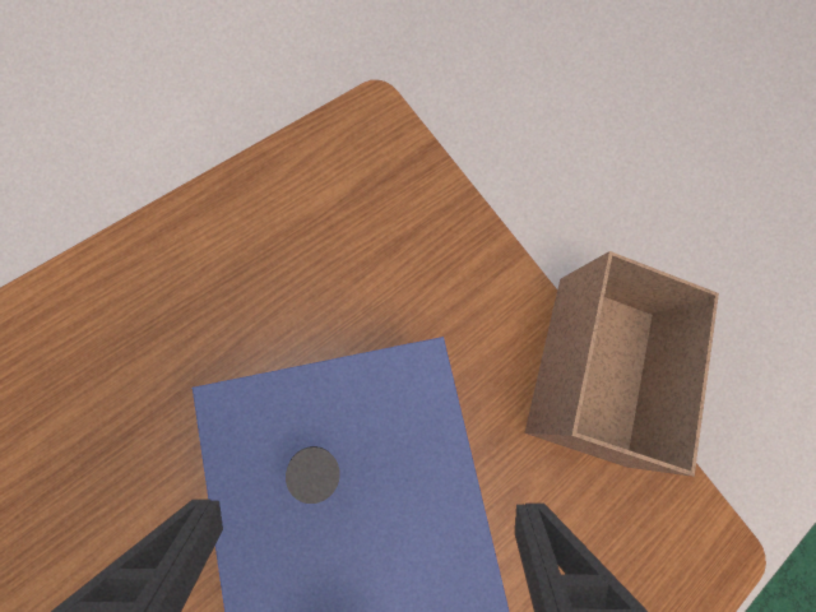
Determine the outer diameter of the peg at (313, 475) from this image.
1.8 cm
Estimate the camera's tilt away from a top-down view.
17 degrees
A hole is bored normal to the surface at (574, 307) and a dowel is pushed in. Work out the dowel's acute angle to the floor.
0 degrees
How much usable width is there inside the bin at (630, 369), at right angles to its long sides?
5.5 cm
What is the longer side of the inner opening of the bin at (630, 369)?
8.4 cm
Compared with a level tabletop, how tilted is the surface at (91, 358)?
0 degrees
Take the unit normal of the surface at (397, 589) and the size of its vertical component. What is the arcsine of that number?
90 degrees
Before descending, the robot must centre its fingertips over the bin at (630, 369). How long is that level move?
14.5 cm
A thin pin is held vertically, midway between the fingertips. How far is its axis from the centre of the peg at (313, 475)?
1.0 cm
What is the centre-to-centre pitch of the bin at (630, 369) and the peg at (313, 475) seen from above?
15.4 cm
